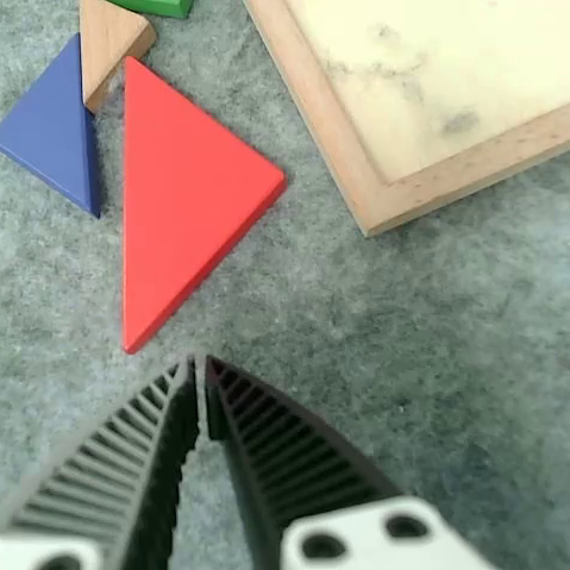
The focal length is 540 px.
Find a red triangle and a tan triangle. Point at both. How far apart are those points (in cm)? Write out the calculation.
Red triangle: pixel (181, 201), depth: about 15.7 cm
Tan triangle: pixel (112, 42), depth: about 17.5 cm
Difference across the image: about 6.0 cm
Depth difference = 17.5 - 15.7 = 1.8 cm
Total distance = sqrt(difference across the image^2 + depth difference^2) = sqrt(6.0^2 + 1.8^2) = 6.3 cm
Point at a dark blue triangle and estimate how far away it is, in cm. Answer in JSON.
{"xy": [55, 130], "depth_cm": 17.1}
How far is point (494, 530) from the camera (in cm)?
13.3
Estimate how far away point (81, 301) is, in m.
0.165
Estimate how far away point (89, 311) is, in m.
0.163
